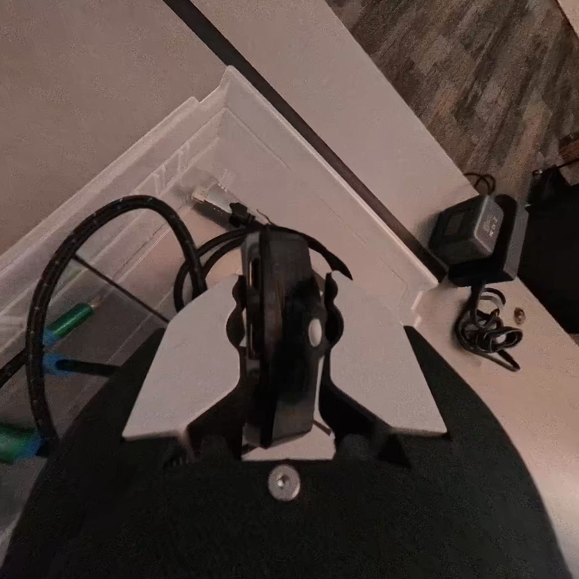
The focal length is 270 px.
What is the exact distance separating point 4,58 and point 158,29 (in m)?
0.124

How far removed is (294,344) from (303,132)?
27.5 cm

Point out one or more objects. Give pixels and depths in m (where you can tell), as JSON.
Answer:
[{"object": "black braided cable", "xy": [55, 259]}, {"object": "clear plastic bin", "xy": [160, 151]}, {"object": "black HDMI switch", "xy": [279, 336], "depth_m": 0.116}, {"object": "black power adapter", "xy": [473, 235], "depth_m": 0.319}, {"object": "bundled black cord", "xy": [486, 333]}]

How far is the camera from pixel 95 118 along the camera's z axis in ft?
0.738

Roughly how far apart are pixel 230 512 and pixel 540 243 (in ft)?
2.450

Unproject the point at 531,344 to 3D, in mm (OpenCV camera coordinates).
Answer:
(428, 97, 483)

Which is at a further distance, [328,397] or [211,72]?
[211,72]

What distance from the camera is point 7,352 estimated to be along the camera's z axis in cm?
15.6

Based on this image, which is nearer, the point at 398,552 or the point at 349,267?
the point at 398,552

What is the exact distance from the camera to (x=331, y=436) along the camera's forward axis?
281 millimetres

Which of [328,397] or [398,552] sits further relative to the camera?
[328,397]

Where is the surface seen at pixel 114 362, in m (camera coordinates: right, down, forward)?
(-0.137, 0.057, 0.210)

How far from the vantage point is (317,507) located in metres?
0.046

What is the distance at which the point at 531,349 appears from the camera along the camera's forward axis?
479mm

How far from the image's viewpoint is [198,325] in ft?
0.308

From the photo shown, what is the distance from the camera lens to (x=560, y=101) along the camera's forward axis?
2.205m

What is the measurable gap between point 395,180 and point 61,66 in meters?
0.353

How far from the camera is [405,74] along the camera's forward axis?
1.489 meters
